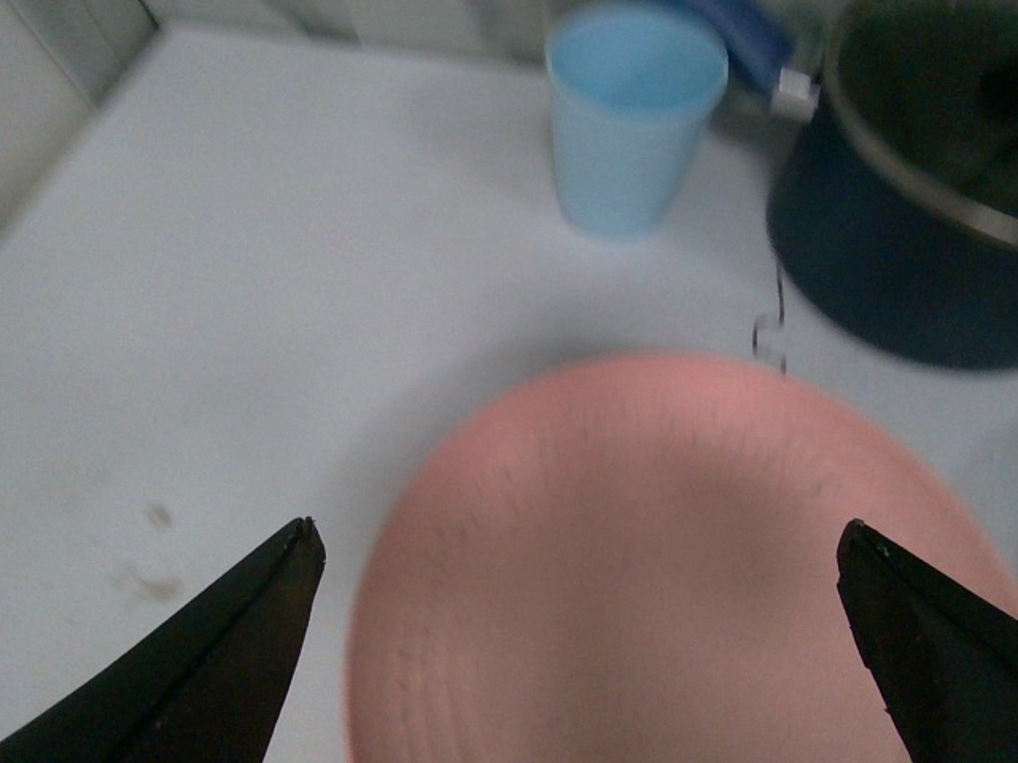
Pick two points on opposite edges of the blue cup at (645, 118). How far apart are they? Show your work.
Physical size ≈ 6.5 cm
Edge pixels: (553, 123), (709, 116)
Size in the image = sqrt((709 - 553)^2 + (123 - 116)^2) = 156 px
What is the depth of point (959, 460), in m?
0.271
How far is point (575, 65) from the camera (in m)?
0.285
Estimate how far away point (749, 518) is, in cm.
25.2
